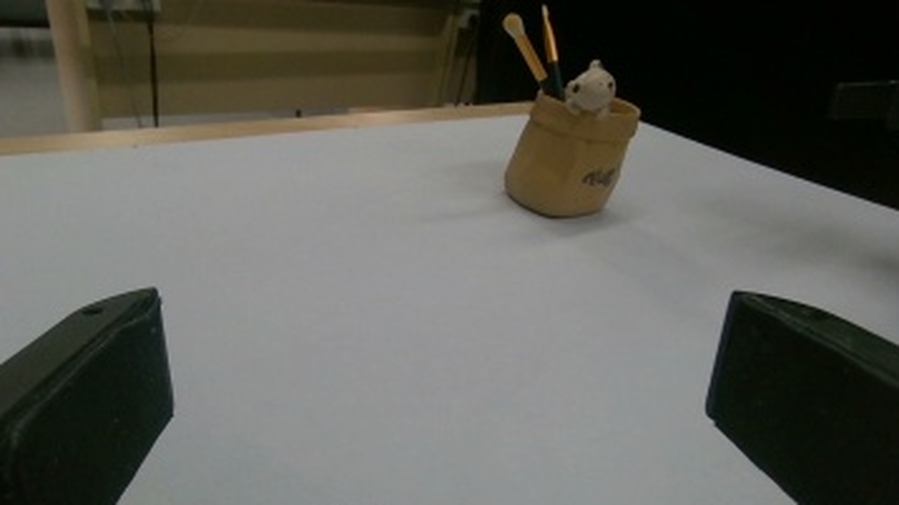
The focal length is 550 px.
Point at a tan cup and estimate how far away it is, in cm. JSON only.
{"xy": [563, 167], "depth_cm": 38.2}
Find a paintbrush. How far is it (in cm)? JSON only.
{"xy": [528, 48], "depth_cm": 37.1}
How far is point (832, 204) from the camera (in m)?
0.511
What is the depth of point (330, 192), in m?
0.389
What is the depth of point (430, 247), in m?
0.340
